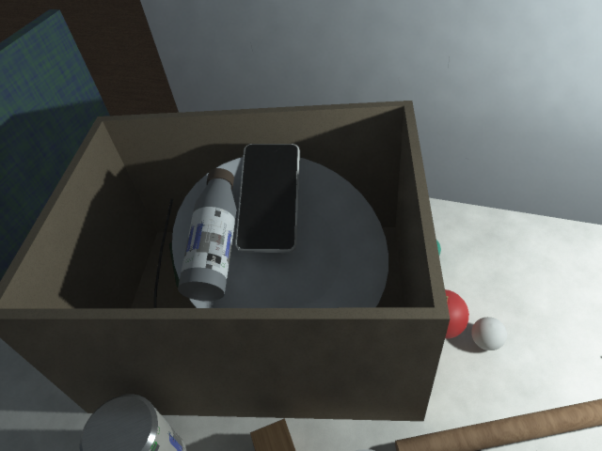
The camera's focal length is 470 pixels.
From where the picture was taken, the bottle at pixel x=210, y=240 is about 47.0 cm away.
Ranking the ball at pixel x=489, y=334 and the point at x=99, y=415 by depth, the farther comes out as the ball at pixel x=489, y=334.
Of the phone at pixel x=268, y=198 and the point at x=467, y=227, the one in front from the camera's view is the phone at pixel x=268, y=198.
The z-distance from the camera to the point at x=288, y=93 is 92.8 cm.
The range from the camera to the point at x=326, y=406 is 51.2 cm.
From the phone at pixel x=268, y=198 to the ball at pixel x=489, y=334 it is 30.3 cm.
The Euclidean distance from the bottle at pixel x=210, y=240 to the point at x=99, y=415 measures 20.0 cm.
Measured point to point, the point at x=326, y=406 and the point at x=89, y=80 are 67.6 cm apart.
